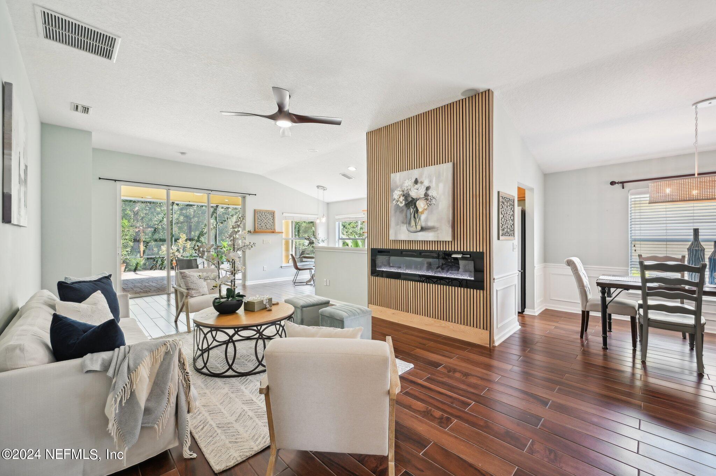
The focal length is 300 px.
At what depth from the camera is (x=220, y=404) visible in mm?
2227

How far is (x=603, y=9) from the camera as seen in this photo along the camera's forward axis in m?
2.12

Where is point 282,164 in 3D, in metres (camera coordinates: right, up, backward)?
(-1.78, 1.72, -7.07)

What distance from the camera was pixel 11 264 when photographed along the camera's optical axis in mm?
2295

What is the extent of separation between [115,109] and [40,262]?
226cm

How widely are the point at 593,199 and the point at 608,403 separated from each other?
3.83 m

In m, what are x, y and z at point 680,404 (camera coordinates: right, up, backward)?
(2.39, -1.23, -2.23)

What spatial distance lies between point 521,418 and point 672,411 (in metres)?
1.12

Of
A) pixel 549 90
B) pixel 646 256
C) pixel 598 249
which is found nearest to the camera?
pixel 549 90

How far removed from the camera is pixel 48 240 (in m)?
4.17

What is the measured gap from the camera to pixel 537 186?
504 centimetres

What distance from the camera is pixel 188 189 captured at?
694 cm

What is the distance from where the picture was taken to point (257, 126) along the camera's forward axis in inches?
185

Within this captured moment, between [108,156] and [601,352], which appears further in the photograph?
[108,156]

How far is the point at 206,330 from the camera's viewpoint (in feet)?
12.5

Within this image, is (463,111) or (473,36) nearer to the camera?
(473,36)

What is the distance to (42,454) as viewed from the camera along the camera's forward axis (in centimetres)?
139

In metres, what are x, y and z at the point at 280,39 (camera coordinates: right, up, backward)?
(-0.66, 1.70, -2.58)

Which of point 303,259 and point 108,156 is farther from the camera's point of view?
point 303,259

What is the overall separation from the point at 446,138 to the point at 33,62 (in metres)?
4.31

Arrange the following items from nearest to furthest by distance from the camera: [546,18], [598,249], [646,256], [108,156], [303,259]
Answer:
[546,18] < [646,256] < [598,249] < [108,156] < [303,259]

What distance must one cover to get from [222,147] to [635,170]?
6.89 m

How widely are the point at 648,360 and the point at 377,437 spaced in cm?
323
